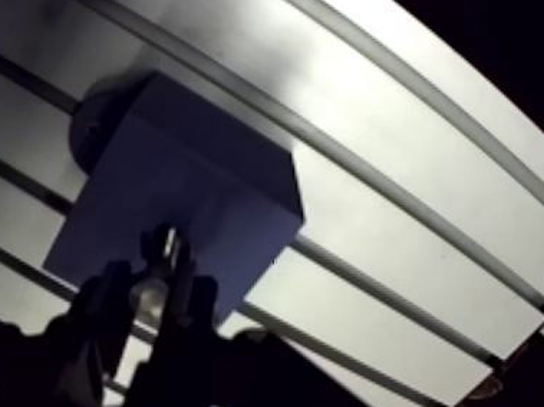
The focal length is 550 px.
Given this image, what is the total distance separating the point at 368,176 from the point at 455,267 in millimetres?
74

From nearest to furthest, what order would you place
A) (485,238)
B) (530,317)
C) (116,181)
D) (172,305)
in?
1. (172,305)
2. (116,181)
3. (485,238)
4. (530,317)

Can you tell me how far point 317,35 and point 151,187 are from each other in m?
0.105

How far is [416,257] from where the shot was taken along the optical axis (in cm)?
28.9

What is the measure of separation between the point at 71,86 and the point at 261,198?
0.376 feet

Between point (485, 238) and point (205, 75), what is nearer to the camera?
point (205, 75)

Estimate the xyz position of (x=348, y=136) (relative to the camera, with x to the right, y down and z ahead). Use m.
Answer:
(0.036, -0.032, 0.258)

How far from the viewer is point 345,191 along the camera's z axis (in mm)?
271

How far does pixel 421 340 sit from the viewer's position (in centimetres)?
31.5

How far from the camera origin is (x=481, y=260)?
30.1 centimetres

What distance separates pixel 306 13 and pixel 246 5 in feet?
0.088

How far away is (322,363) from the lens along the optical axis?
0.321m

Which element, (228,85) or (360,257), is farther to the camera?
(360,257)

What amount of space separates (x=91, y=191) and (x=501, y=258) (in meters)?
0.223

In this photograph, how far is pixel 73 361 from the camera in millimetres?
113

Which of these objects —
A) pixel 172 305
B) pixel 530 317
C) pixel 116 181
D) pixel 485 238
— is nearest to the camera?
pixel 172 305

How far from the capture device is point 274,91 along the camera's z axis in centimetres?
24.7

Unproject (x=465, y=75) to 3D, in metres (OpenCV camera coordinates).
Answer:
(0.092, -0.062, 0.246)

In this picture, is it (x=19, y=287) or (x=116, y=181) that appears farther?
(x=19, y=287)

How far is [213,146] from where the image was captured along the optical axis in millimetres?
203

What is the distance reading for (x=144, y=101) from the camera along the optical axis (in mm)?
199

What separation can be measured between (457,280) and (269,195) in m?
0.152

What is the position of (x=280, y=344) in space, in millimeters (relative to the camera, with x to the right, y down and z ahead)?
(2, 33, 126)
